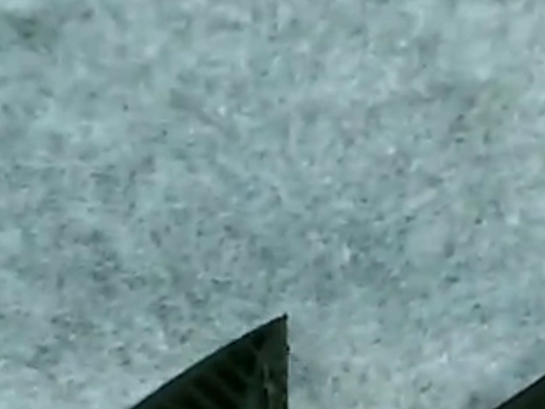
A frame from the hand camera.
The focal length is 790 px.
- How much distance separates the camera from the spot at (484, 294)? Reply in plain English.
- It's 12.0 cm away.
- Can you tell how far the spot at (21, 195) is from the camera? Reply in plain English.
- About 11.1 cm.
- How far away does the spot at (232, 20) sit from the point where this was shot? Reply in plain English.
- The spot at (232, 20) sits about 10.1 cm away.
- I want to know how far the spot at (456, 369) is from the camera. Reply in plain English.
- Depth: 12.6 cm.
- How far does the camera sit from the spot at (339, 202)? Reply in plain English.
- 11.3 cm, roughly.
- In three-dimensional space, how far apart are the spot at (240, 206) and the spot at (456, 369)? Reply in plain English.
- Around 4.5 cm, point to point.
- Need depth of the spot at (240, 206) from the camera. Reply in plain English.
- Estimated at 11.3 cm.
